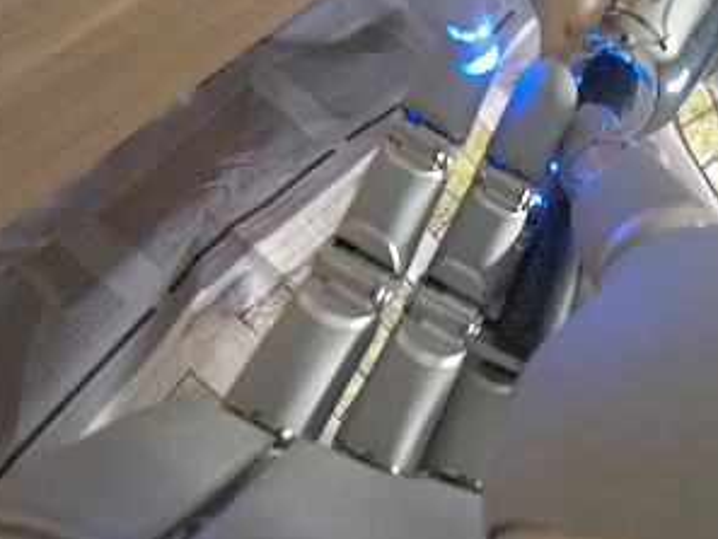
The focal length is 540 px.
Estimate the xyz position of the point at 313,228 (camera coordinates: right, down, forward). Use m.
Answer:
(-0.041, -0.038, 0.622)

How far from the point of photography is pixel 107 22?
0.520 m

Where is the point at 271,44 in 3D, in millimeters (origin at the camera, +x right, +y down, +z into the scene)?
(-89, -242, 730)

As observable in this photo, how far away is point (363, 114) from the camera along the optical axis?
2.254ft

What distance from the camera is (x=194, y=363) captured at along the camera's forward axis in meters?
0.564

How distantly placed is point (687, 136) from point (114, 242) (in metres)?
0.829

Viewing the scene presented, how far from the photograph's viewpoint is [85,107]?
1.890ft

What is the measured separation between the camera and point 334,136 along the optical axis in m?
0.665

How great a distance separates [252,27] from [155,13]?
0.156 m

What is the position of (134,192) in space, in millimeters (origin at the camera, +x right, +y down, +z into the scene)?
(-215, -66, 639)

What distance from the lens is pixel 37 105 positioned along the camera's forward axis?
0.529 metres

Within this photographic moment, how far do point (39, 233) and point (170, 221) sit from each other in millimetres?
121

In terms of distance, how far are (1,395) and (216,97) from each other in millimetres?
348

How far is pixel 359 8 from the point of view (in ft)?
2.570

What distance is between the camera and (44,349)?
22.56 inches

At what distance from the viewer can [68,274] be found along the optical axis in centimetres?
59.8

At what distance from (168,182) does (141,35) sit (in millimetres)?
129

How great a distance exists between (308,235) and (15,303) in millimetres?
266
